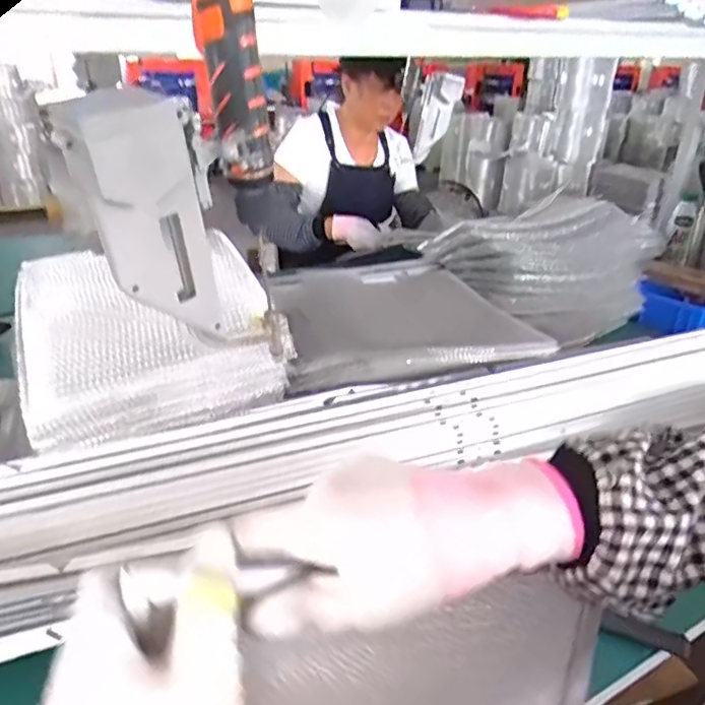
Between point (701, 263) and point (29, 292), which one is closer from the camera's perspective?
point (29, 292)

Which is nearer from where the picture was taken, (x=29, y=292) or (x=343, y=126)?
(x=29, y=292)

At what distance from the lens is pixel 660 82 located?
2.474 meters

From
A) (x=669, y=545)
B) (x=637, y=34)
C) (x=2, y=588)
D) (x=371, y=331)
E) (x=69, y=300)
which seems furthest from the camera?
(x=371, y=331)

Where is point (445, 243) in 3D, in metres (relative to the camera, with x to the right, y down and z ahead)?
(0.173, -0.204, 1.141)

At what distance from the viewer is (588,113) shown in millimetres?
2509

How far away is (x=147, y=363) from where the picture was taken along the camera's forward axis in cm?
61.8

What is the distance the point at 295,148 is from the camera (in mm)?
1580

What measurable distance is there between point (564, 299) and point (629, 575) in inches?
34.16

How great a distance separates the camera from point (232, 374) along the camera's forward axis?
64.6 centimetres

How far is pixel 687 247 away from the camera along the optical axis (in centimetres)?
127.1

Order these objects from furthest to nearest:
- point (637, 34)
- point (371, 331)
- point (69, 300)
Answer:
point (371, 331)
point (637, 34)
point (69, 300)

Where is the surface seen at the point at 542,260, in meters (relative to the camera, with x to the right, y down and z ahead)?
(0.328, -0.158, 1.051)

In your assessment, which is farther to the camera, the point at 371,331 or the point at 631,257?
the point at 631,257

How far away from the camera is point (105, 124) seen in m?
0.332

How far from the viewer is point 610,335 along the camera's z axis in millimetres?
1157

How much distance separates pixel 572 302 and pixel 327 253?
27.07 inches

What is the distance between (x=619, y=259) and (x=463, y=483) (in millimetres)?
946

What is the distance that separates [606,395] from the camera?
2.684 ft

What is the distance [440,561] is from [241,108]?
301mm

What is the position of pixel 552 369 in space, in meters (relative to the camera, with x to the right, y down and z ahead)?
(0.268, 0.023, 0.821)

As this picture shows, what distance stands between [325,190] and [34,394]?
116.7 centimetres

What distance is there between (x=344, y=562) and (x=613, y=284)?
99.5 cm
